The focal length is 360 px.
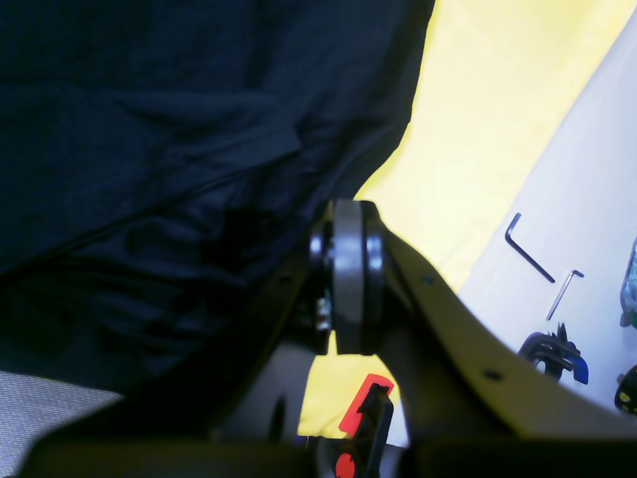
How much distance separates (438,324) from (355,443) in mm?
290

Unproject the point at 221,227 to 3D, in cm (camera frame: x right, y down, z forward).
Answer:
(-5.8, -0.7, 22.7)

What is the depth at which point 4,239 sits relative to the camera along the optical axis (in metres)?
0.190

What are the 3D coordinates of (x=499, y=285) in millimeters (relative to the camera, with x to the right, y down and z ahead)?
(184, 47, 352)

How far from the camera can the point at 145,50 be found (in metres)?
0.187

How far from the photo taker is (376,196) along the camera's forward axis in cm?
26.8

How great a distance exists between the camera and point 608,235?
407mm

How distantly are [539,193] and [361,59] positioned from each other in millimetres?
229

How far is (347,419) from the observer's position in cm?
31.4

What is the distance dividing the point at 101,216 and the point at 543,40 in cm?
34.5

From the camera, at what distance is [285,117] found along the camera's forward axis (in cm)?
22.1

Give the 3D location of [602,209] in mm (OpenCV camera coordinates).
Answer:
(326, -34, 386)

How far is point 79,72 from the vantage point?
180 mm

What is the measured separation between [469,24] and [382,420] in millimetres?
320

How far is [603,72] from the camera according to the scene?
321mm

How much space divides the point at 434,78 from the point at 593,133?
211mm

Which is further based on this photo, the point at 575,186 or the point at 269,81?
the point at 575,186

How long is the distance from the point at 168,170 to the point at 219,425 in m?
0.183

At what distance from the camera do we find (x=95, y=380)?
8.88 inches

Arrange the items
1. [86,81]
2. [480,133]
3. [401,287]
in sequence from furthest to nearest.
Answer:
1. [480,133]
2. [86,81]
3. [401,287]

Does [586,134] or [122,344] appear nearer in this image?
[122,344]

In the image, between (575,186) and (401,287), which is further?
(575,186)

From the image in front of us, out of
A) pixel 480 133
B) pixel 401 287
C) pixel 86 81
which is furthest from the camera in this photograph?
pixel 480 133
